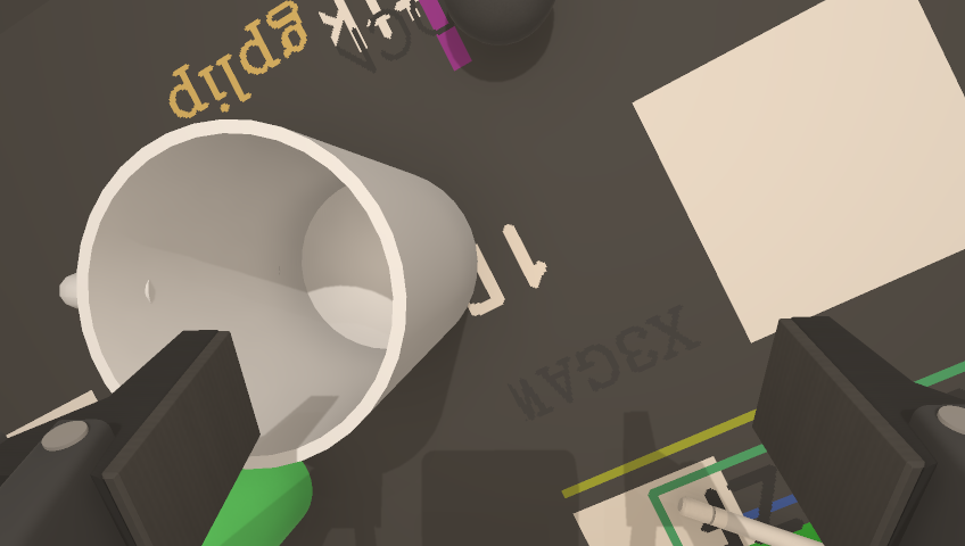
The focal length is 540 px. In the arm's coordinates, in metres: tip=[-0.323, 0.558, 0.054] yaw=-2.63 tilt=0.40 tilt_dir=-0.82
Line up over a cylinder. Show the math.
Cylinder: at (263, 506)
Spot straight below the gripper: (530, 289)
Gap right in the image ≈ -0.104 m
Gap up in the image ≈ -0.079 m
Image right, in the arm's axes = (cos(yaw), sin(yaw)) = (cos(-2.63), sin(-2.63)) = (-0.872, -0.490)
Image up, in the arm's axes = (-sin(yaw), cos(yaw)) = (0.490, -0.872)
Move = gap right × image right + gap up × image up = -0.104 × (-0.872, -0.490) + (-0.079) × (0.490, -0.872) = (0.052, 0.120) m
New position = tip + move = (-0.323, 0.558) + (0.052, 0.120) = (-0.271, 0.678) m
Length of the move = √(0.052² + 0.120²) = 0.131 m
Lined up to begin with (within 0.02 m)? 0.131 ≥ 0.02, so no
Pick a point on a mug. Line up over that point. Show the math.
Mug: at (273, 272)
Spot straight below the gripper: (530, 289)
Gap right in the image ≈ -0.098 m
Gap up in the image ≈ 0.011 m
Image right, in the arm's axes = (cos(yaw), sin(yaw)) = (cos(-2.63), sin(-2.63)) = (-0.872, -0.490)
Image up, in the arm's axes = (-sin(yaw), cos(yaw)) = (0.490, -0.872)
Move = gap right × image right + gap up × image up = -0.098 × (-0.872, -0.490) + 0.011 × (0.490, -0.872) = (0.091, 0.038) m
New position = tip + move = (-0.323, 0.558) + (0.091, 0.038) = (-0.232, 0.596) m
Length of the move = √(0.091² + 0.038²) = 0.099 m
Lined up to begin with (within 0.02 m)? 0.099 ≥ 0.02, so no
